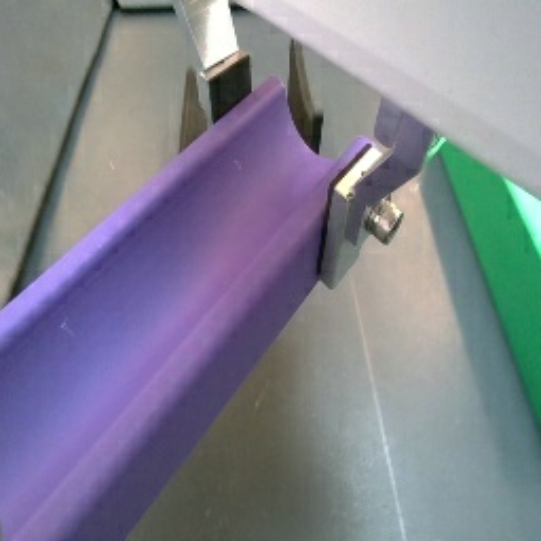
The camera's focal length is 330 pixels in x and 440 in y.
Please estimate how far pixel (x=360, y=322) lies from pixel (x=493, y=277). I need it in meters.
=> About 0.104 m
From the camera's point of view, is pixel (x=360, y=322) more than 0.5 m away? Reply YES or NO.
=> NO
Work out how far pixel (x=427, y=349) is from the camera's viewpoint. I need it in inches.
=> About 8.9 in
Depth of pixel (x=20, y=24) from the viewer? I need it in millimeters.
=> About 320 mm
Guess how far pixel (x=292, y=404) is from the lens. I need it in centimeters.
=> About 20.8 cm
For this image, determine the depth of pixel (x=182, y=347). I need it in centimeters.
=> About 10.2 cm
